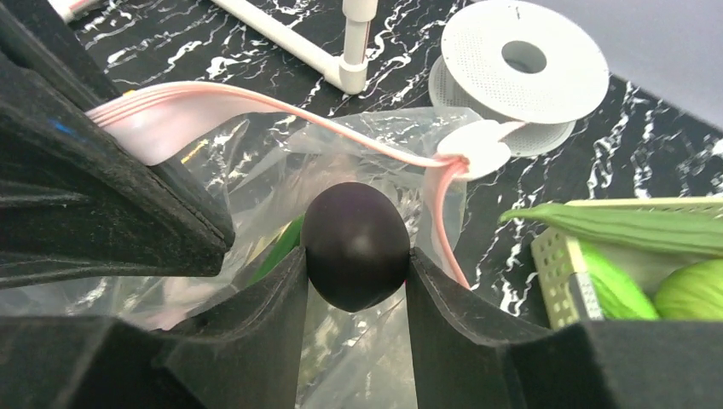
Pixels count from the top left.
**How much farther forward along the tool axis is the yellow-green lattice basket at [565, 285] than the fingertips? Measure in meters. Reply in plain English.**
In the pointing direction, the distance still to close between the jaws and the yellow-green lattice basket at [565, 285] is 0.074 m.

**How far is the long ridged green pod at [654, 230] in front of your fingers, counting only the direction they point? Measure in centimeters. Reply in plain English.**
Projected onto the approach axis, the distance from the fingertips to the long ridged green pod at [654, 230] comes to 10.5 cm.

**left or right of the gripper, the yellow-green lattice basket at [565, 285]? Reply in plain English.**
To center on the yellow-green lattice basket at [565, 285], the arm must translate right.

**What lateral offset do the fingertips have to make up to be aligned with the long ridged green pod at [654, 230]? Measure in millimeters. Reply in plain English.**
Laterally, the long ridged green pod at [654, 230] lies away from the gripper tips by 257 mm to the right.

